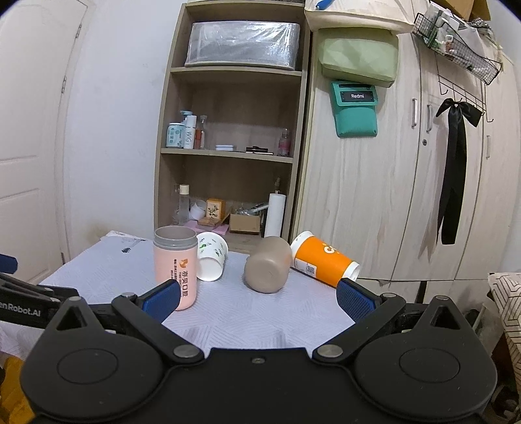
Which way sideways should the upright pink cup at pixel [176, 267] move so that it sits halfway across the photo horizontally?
right
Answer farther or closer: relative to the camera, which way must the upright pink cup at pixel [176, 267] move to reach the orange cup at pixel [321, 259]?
farther
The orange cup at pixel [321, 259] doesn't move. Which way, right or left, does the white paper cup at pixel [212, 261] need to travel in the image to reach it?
right
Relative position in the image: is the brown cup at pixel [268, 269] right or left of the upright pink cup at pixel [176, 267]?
right
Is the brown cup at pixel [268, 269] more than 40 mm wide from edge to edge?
yes
